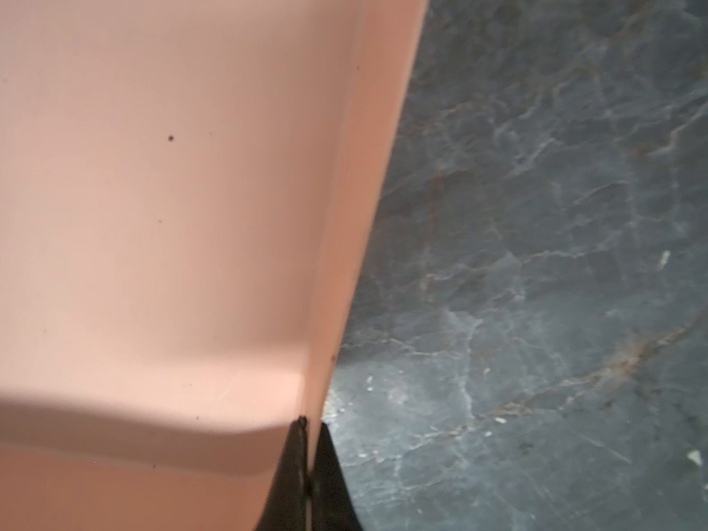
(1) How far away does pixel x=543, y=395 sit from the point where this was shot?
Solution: Estimated at 134 mm.
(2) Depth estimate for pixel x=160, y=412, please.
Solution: The depth is 106 mm.
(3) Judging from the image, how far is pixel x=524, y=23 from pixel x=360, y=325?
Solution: Approximately 107 mm.
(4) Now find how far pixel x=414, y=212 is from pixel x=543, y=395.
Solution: The distance is about 90 mm.
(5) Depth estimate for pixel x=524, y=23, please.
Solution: That's 104 mm.
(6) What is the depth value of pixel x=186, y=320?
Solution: I'd say 100 mm.
